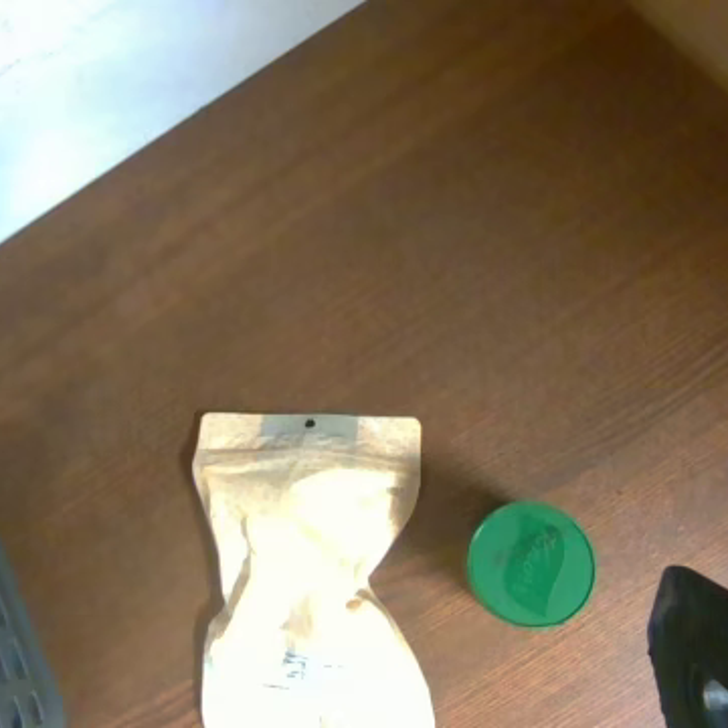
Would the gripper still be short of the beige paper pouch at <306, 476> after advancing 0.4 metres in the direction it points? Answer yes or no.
no
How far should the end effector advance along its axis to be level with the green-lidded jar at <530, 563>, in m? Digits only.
0.201
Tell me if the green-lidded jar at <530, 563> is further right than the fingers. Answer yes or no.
yes
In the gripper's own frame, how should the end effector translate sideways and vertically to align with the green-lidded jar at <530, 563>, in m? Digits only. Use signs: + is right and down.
[0.113, 0.170]
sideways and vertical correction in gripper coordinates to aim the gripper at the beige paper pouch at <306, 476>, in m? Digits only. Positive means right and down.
[-0.008, 0.176]
